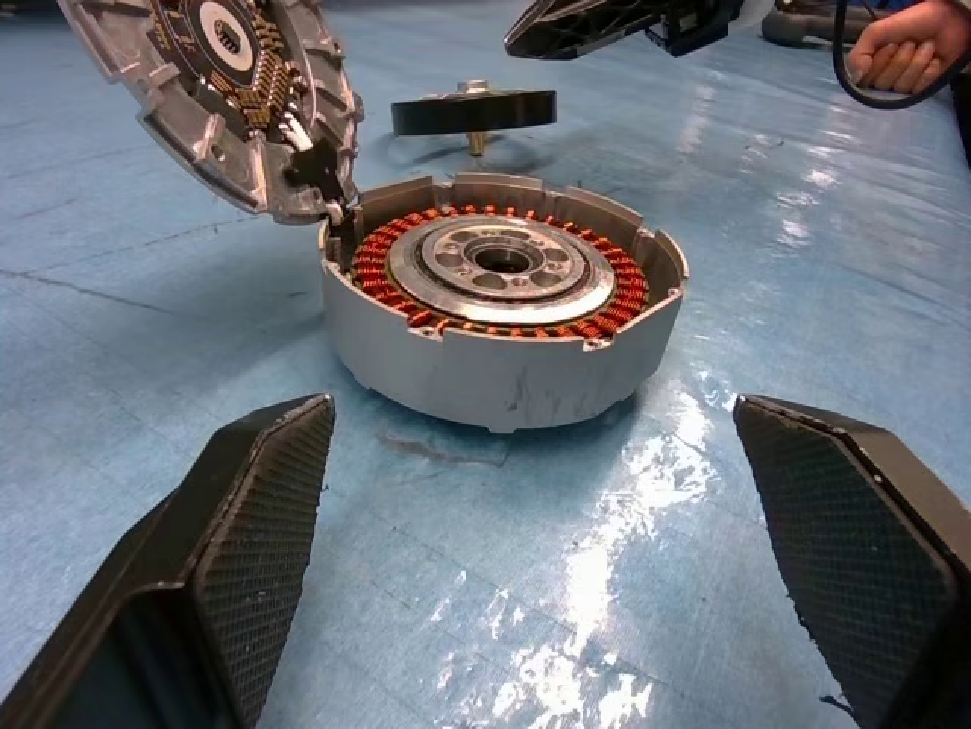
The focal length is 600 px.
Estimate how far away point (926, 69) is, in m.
0.54
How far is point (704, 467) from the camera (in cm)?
14.3
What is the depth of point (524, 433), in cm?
14.6
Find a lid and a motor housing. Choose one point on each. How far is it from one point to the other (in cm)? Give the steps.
Lid: at (213, 84), depth ≈ 13.3 cm
Motor housing: at (501, 318), depth ≈ 13.6 cm
Offset in the image plane ≈ 8.4 cm
Depth offset = 13.6 - 13.3 = 0.3 cm
Total distance = sqrt(offset in the image plane^2 + depth offset^2) = sqrt(8.4^2 + 0.3^2) = 8.4 cm
